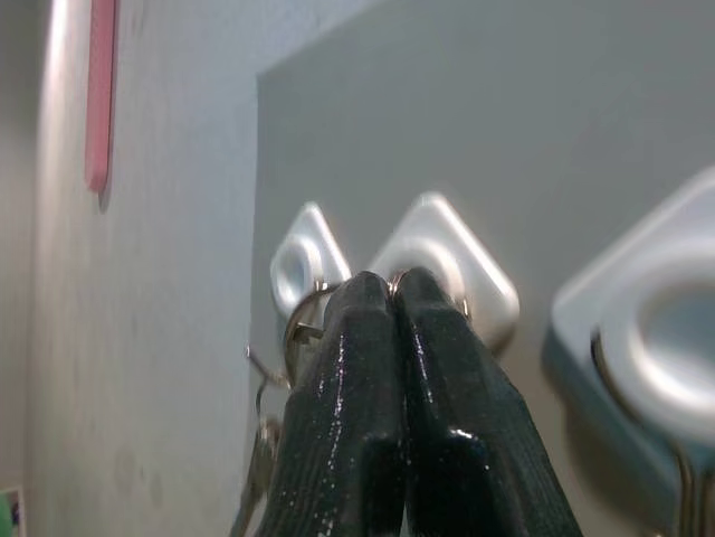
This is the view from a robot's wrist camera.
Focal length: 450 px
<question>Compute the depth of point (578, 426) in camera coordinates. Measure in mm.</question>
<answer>91</answer>
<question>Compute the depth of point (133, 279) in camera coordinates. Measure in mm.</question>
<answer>440</answer>
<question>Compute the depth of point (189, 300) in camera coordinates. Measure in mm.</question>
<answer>309</answer>
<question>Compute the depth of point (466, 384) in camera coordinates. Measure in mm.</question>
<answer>64</answer>
